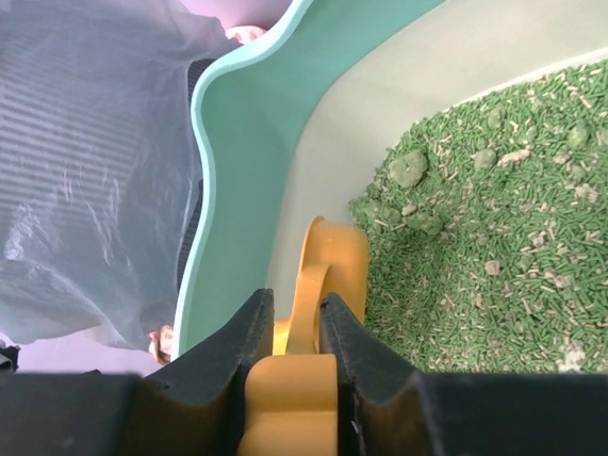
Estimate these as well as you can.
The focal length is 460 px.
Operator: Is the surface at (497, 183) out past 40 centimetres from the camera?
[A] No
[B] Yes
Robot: [A] No
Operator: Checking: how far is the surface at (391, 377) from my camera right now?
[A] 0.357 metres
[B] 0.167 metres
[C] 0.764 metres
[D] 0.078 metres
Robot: [D] 0.078 metres
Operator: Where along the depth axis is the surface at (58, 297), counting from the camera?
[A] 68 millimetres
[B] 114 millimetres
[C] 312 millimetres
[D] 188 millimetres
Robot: [C] 312 millimetres
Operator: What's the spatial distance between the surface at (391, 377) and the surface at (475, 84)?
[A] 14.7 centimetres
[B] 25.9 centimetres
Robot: [B] 25.9 centimetres
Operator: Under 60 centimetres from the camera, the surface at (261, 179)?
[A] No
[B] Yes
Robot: [B] Yes
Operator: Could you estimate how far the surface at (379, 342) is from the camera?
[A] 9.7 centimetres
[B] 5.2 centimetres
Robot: [A] 9.7 centimetres
